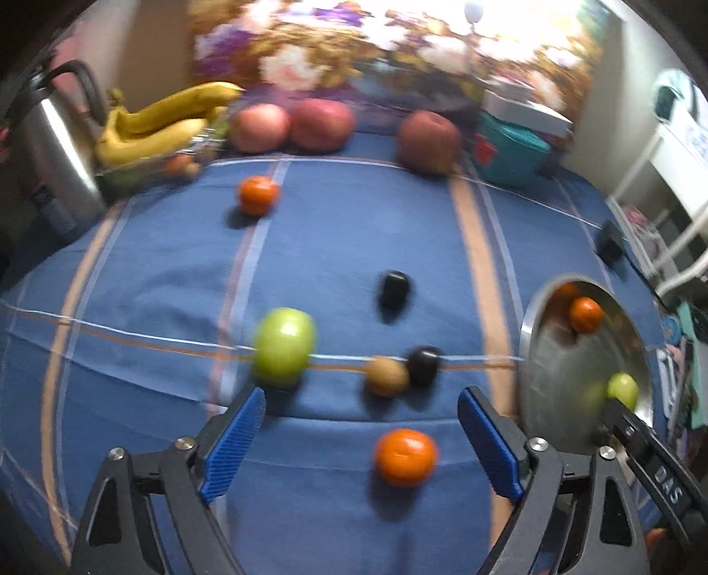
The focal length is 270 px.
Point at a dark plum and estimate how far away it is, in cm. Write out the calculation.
Pixel: (424, 365)
Edges: (406, 368), (440, 368)
Size in the image = 440 - 406 = 34 px
Physical size: about 2.2 cm
Depth = focal length * physical size / size in the image = 270 * 2.2 / 34 = 17.5 cm
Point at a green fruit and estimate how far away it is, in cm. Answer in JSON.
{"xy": [286, 345], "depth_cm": 15.3}
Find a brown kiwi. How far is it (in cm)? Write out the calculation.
Pixel: (387, 376)
Edges: (366, 376), (408, 376)
Size in the image = 408 - 366 = 42 px
Physical size: about 2.7 cm
Depth = focal length * physical size / size in the image = 270 * 2.7 / 42 = 17.4 cm
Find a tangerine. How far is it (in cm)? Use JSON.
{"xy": [405, 456], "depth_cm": 13.6}
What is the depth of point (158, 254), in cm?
20.7
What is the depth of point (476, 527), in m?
0.136
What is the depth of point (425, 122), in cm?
23.7
